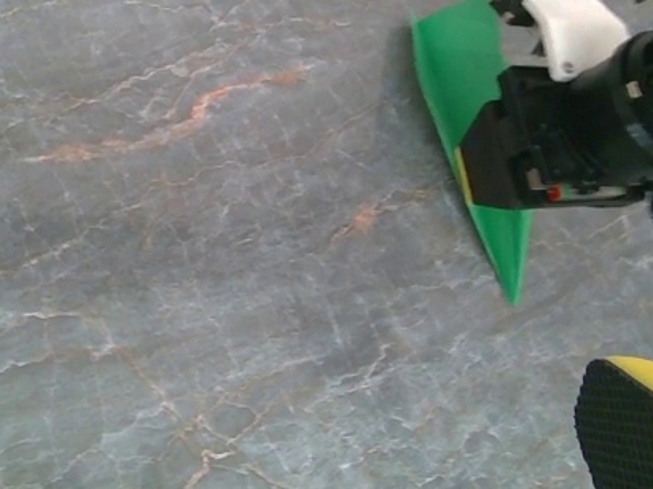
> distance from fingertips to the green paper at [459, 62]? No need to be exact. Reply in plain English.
14 inches from the fingertips.
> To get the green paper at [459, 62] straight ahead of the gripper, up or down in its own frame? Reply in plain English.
Go down.
